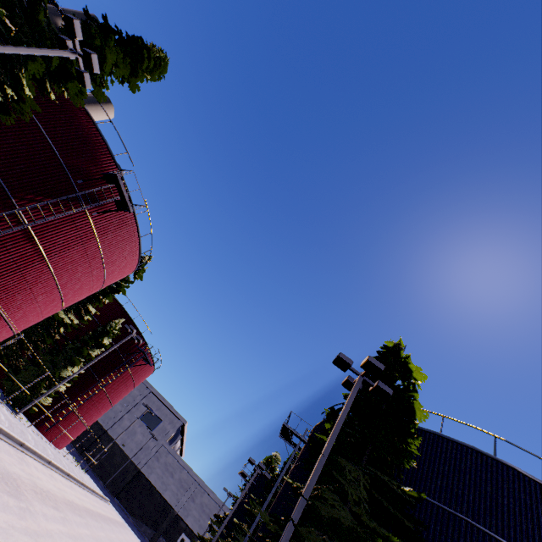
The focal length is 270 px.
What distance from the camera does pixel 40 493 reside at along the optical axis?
41.7ft

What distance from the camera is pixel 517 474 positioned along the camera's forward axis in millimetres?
11453

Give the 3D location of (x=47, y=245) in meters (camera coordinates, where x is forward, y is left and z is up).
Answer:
(16.25, 13.38, 1.55)

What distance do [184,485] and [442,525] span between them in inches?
2153

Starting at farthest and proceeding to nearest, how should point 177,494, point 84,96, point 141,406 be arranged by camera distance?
1. point 141,406
2. point 177,494
3. point 84,96

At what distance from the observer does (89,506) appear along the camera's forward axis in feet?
71.6

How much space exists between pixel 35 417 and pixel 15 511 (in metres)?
23.0

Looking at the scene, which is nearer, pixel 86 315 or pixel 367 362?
pixel 367 362

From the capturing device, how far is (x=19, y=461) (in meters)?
13.5

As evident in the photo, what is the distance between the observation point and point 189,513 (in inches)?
1879

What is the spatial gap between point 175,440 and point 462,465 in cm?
6651

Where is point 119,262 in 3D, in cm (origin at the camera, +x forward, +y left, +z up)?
(2150, 1199, 71)

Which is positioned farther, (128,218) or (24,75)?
(128,218)

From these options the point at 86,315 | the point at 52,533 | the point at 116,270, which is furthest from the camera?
the point at 86,315

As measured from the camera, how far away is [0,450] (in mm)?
12180

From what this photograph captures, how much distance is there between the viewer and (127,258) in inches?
864

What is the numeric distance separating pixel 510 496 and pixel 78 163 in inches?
1070

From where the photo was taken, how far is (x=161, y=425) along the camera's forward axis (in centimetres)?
5581

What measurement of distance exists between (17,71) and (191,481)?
6212cm

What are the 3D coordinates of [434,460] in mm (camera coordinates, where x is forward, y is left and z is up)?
(12328, -7455, -8610)

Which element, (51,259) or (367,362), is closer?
(367,362)

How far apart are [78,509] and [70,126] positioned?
24.1m

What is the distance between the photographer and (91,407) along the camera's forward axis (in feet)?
99.6
